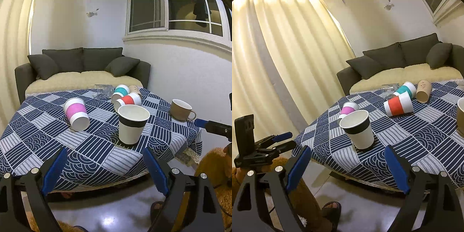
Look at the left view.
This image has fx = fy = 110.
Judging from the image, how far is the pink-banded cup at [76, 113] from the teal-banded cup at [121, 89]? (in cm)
about 25.9 cm
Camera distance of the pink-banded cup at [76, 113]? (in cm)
about 28.7 cm
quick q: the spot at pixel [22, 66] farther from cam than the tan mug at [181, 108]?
yes
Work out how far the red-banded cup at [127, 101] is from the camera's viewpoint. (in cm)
about 40.0 cm
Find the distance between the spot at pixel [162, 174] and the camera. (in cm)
about 7.2 cm
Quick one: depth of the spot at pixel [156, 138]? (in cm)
about 30.6 cm
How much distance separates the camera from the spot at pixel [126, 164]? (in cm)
about 24.4 cm
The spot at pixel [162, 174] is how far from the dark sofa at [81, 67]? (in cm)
about 143.6 cm
